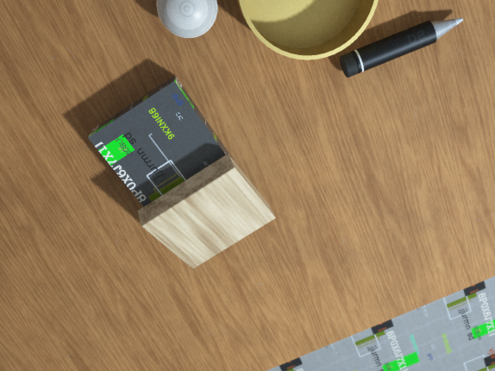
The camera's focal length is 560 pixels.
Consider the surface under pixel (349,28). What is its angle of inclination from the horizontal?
88°
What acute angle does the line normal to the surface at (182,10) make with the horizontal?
80°
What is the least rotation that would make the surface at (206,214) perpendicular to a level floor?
65°
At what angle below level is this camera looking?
68°
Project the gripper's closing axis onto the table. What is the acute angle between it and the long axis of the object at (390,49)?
20°
